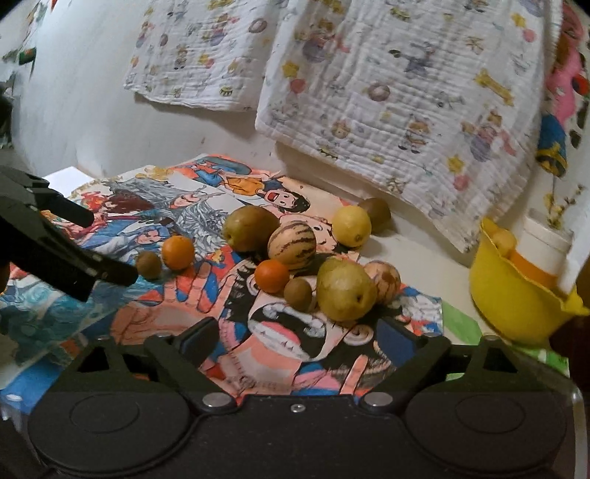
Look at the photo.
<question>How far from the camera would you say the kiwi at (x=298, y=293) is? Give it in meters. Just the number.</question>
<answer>0.247</answer>
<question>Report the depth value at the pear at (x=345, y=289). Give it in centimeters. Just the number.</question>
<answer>22.7</answer>
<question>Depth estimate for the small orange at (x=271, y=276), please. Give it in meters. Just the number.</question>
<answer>0.257</answer>
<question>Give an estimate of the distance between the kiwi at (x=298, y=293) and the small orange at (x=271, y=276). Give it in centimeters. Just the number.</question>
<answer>3.0</answer>
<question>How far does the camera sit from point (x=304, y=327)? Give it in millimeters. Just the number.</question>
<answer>236</answer>
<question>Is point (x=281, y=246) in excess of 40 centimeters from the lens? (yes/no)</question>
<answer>No</answer>
